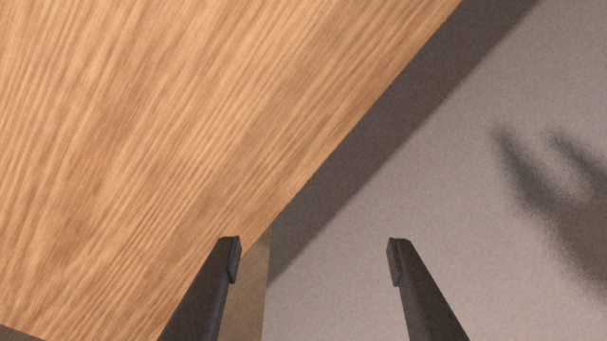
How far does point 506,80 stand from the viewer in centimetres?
60.3

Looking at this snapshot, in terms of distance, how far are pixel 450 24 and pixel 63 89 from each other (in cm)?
97.4

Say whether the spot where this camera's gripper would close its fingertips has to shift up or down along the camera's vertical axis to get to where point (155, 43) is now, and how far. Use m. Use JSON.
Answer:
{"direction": "up", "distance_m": 0.167}

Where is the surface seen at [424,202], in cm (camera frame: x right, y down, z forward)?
(22.9, 6.0, 60.6)

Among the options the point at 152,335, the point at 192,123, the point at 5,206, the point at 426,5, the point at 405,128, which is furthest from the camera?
the point at 405,128

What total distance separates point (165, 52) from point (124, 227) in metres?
0.252

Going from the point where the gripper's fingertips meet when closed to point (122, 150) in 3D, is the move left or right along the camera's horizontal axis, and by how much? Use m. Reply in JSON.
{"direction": "left", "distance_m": 0.227}

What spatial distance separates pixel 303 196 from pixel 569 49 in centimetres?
83.4

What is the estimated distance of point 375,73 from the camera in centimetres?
36.3

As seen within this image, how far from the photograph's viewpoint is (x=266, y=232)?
1.613 meters

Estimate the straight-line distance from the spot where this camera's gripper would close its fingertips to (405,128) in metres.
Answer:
0.747

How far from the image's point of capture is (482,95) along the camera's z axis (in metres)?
0.639

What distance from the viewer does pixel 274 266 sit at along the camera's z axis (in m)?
1.031

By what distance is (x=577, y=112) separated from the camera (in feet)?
1.465

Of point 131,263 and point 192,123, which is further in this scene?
point 131,263

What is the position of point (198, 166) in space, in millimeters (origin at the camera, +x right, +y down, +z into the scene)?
(-134, -5, 408)

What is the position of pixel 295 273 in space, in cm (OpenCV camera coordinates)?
(-2.2, 28.5, 88.4)

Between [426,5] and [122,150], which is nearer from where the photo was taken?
[426,5]

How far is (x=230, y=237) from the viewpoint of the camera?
0.132 meters

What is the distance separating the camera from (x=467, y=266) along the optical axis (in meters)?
0.456

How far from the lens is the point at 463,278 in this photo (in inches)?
17.76

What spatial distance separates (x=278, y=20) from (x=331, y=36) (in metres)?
0.059

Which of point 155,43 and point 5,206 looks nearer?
point 155,43

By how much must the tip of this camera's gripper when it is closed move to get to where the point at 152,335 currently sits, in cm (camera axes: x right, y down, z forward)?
(-26.3, 25.3, 41.4)

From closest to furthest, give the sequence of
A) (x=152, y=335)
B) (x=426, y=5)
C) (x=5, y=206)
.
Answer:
(x=426, y=5)
(x=5, y=206)
(x=152, y=335)

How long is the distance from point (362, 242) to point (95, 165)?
0.518 meters

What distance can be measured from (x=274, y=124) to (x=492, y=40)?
0.610m
